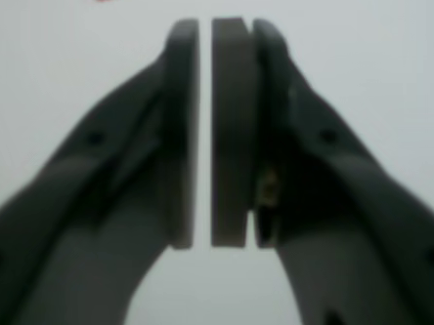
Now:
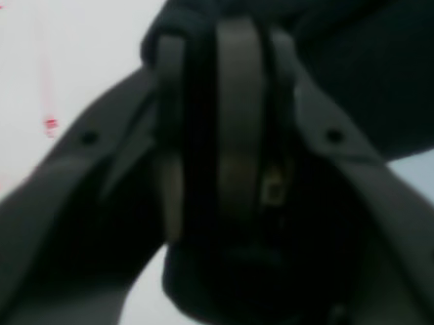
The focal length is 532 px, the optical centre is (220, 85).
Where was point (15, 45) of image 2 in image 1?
out of view
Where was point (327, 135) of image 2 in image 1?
on the gripper
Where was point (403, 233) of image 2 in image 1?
on the gripper
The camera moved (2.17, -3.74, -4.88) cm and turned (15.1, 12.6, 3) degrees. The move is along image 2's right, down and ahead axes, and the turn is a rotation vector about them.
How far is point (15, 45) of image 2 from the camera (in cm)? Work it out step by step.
Match in image 1: out of view, so can't triangulate
Depth: about 42.2 cm
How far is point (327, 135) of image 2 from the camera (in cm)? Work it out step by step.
Match in image 1: it moves with the camera, so can't triangulate
Depth: about 9.1 cm
